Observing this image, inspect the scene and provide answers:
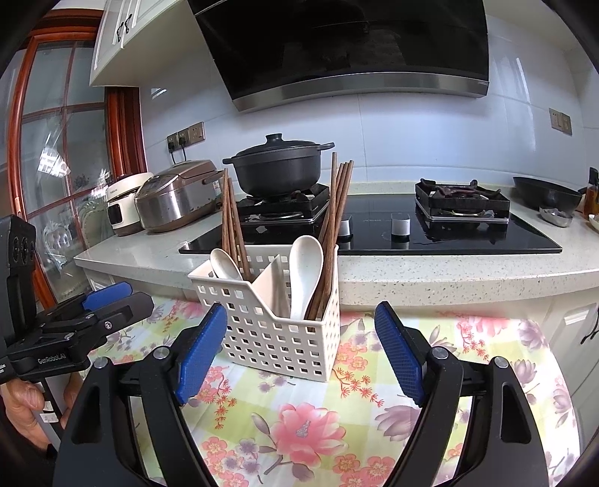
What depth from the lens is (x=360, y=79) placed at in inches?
22.26

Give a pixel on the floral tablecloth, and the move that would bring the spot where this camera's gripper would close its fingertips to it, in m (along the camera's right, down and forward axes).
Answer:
(318, 431), offset (0.017, 0.154, 0.054)

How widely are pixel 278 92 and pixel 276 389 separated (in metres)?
0.811

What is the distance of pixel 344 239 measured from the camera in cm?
38.6

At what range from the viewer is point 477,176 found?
0.640 m

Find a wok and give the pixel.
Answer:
(547,193)

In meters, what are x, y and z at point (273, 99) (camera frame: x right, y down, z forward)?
(-0.096, -0.515, 0.678)

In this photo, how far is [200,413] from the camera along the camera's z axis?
0.681 ft

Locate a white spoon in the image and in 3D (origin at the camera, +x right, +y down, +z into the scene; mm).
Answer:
(304, 274), at (4, 27, 239)

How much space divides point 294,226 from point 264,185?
12.0 centimetres

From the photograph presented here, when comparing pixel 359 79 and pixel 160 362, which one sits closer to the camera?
pixel 160 362

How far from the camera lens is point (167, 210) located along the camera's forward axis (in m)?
0.648

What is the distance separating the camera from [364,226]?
1.404 ft

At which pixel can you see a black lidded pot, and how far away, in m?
(279, 165), 0.486 m

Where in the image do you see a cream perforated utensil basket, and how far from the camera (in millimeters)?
(277,337), 227 millimeters

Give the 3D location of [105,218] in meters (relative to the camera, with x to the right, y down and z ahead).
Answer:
(-1.253, -0.189, 1.075)

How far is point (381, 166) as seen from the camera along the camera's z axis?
75.4 cm

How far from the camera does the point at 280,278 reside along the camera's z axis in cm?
27.9

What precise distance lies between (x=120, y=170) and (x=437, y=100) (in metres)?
1.559

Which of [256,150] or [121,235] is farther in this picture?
[121,235]

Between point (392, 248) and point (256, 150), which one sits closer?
point (392, 248)

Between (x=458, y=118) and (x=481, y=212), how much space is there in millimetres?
469
